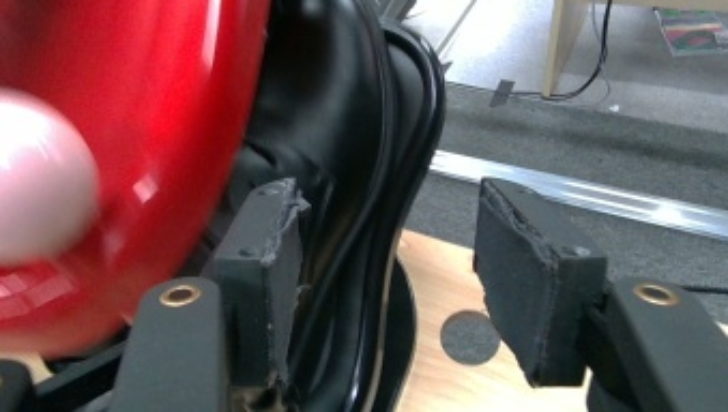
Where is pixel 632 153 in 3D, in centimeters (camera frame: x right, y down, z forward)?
(75.0, -14.8, 131.5)

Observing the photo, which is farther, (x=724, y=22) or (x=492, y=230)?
(x=724, y=22)

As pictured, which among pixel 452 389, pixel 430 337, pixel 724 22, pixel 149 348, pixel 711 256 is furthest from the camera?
pixel 724 22

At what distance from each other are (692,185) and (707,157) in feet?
0.395

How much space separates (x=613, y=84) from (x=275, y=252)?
5.566 feet

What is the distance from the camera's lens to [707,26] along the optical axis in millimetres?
1612

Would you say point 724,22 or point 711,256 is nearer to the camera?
point 711,256

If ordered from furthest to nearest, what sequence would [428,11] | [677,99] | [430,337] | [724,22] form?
1. [428,11]
2. [724,22]
3. [677,99]
4. [430,337]

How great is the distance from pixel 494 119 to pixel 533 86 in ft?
0.664

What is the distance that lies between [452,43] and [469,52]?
9.1 centimetres

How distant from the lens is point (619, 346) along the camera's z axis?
0.212ft

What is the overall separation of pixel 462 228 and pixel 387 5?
1.053 m

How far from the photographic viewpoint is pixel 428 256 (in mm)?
463

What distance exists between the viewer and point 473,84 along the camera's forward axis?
1626mm

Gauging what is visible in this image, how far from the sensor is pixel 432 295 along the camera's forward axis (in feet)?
1.429

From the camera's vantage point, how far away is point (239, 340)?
75 mm

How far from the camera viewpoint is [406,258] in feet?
1.529

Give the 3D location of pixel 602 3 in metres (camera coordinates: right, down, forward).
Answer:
(0.647, -0.552, 1.259)

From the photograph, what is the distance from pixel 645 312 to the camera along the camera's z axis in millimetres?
64

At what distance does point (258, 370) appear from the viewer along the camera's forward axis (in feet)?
0.251

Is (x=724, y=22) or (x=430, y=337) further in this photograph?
(x=724, y=22)

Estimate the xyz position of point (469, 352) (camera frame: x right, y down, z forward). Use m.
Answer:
(0.089, 0.124, 0.401)
